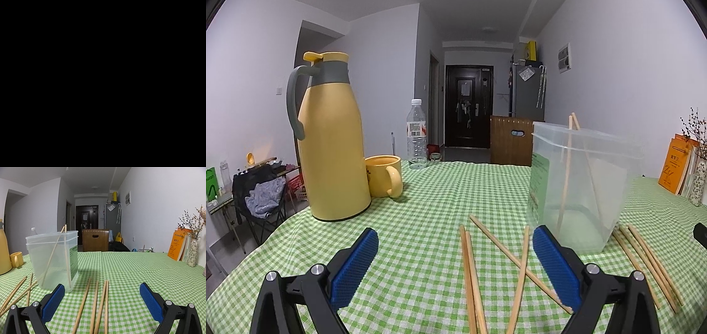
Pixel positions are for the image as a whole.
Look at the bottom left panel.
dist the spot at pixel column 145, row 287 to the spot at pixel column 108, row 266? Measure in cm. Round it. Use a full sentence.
Taking depth into account, the spot at pixel column 145, row 287 and the spot at pixel column 108, row 266 are 36 cm apart.
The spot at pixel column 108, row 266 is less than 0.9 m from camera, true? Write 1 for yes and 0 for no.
1
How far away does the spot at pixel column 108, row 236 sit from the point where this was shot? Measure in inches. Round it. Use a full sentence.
The camera sees the spot at pixel column 108, row 236 at a depth of 53 in.
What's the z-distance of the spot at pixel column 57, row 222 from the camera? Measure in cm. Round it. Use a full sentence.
The spot at pixel column 57, row 222 is at a depth of 251 cm.
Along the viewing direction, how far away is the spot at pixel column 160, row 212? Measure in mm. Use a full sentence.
Relative to the camera, the spot at pixel column 160, row 212 sits at a depth of 946 mm.
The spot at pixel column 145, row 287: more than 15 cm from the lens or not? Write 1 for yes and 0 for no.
0
